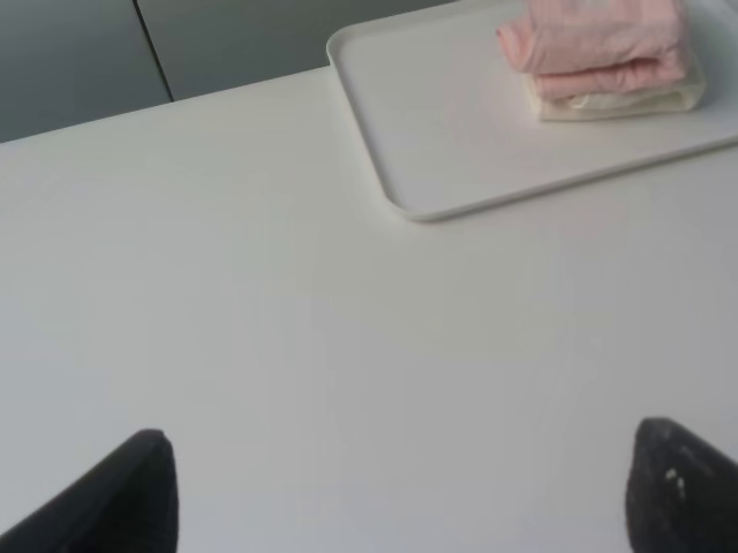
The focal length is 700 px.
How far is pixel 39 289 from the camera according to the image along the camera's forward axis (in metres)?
0.542

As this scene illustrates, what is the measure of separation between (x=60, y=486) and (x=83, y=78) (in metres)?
0.386

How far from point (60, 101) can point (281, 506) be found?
457 mm

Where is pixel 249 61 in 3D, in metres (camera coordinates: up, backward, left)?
(0.205, -0.682, 0.115)

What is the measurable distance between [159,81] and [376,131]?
22.1cm

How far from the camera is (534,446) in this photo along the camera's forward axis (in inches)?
16.97

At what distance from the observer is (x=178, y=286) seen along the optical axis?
534mm

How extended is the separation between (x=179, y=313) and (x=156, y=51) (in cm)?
27.6

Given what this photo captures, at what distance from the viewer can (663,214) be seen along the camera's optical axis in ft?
1.765

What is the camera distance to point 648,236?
526mm

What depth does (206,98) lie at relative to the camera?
2.213 feet

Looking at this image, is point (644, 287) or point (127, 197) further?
point (127, 197)

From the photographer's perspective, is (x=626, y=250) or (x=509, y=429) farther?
(x=626, y=250)

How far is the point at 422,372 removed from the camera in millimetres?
469

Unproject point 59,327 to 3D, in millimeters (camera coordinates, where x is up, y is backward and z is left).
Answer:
(-40, -517, 226)

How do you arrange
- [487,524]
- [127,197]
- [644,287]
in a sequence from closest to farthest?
[487,524]
[644,287]
[127,197]

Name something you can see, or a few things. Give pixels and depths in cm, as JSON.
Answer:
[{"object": "folded pink towel", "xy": [600, 39], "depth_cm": 51.9}, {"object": "white tray", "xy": [438, 128], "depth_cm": 61.5}, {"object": "folded cream towel", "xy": [617, 103], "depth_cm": 56.5}, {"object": "bare white table", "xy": [290, 347], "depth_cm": 49.1}]

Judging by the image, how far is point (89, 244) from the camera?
0.567 metres
